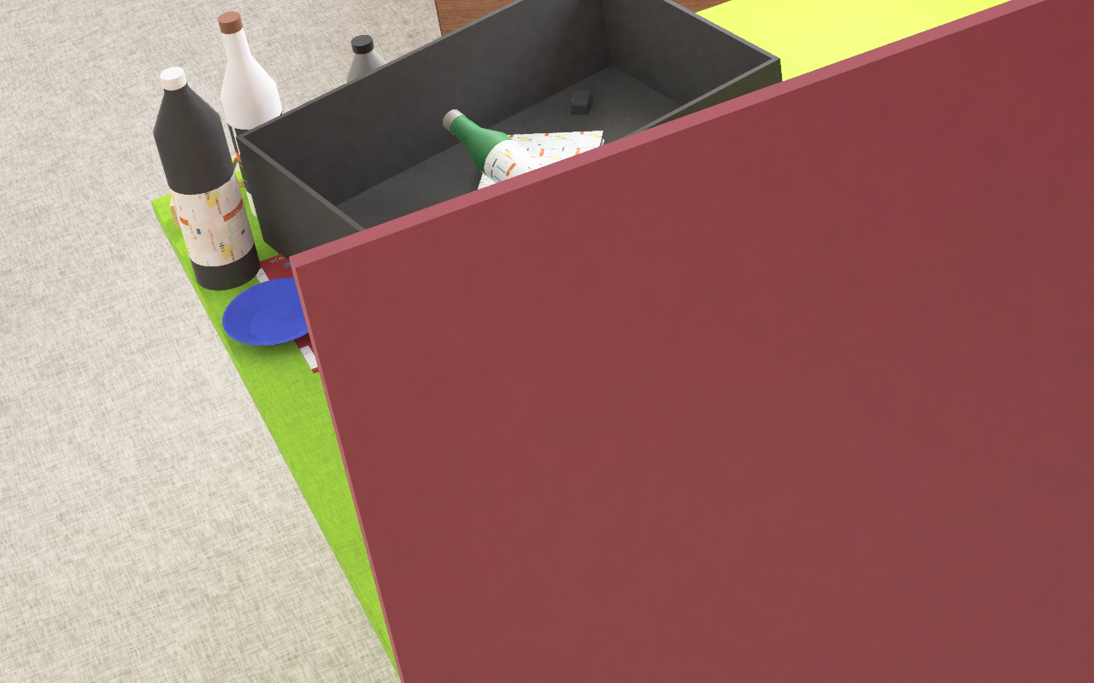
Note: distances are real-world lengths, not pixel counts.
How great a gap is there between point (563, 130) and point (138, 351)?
1.330m

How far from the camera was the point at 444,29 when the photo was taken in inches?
170.02

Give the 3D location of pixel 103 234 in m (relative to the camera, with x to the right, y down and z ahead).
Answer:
(-0.882, -0.214, 4.632)

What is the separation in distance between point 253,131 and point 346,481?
1.866 feet

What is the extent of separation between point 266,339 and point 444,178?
0.393 meters

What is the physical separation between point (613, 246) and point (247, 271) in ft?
3.272

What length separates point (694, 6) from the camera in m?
4.242

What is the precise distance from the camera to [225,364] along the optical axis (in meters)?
4.230

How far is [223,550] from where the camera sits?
3829 millimetres

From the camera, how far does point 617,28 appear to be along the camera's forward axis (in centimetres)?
332.5

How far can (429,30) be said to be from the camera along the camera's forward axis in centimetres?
508.5

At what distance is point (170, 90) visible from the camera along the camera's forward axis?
292.9 cm

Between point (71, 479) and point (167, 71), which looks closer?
point (167, 71)

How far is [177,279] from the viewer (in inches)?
175.93

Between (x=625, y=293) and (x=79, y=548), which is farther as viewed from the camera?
(x=79, y=548)

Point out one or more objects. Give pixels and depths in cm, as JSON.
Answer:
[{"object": "bottle", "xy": [203, 187], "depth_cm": 298.5}]

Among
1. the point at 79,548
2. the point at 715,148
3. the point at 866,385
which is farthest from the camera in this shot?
the point at 79,548

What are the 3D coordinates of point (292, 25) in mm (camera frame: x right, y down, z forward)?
(-568, -707, 5193)
